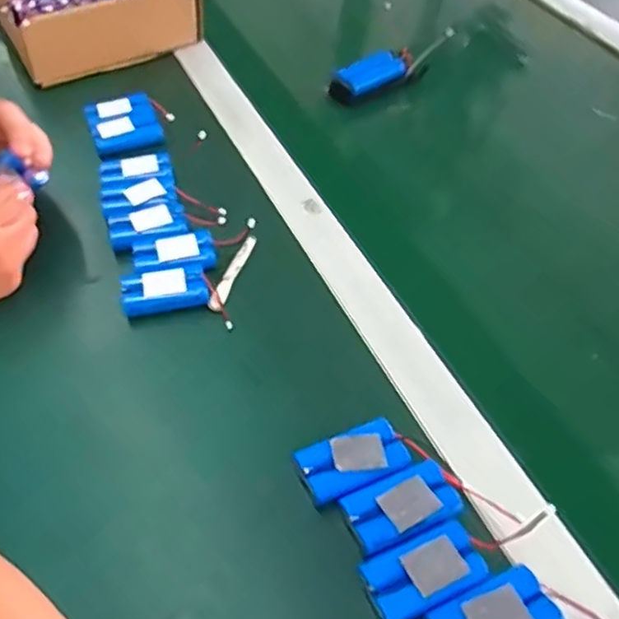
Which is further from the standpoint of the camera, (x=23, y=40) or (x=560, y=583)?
(x=23, y=40)

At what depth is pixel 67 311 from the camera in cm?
49.1

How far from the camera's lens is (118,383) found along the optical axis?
48.3 centimetres

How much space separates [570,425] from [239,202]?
0.635 m

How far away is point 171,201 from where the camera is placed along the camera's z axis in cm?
54.3

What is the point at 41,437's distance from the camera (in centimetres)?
46.2

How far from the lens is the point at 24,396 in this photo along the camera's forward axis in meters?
0.464

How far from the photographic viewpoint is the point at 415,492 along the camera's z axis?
386mm

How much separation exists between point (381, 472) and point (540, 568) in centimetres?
9.8

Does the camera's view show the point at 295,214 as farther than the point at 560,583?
Yes

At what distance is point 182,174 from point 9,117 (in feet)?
0.519

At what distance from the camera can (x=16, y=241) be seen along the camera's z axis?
460 millimetres

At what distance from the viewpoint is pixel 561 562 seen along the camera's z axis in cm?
38.2

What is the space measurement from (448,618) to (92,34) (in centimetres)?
64.0

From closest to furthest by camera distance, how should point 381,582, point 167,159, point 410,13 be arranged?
point 381,582 < point 167,159 < point 410,13

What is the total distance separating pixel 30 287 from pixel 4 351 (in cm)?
5.9

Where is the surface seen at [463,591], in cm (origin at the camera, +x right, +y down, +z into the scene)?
(8.2, 15.3, 35.7)

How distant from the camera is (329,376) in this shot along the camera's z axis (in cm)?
53.8

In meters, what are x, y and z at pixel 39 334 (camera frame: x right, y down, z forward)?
(-0.215, 0.020, 0.479)

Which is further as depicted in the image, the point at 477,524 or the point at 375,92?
the point at 375,92

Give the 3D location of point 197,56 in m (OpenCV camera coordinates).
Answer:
(-0.133, -0.295, 0.736)

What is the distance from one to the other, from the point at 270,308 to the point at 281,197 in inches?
4.43

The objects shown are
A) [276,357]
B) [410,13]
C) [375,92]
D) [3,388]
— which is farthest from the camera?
[410,13]
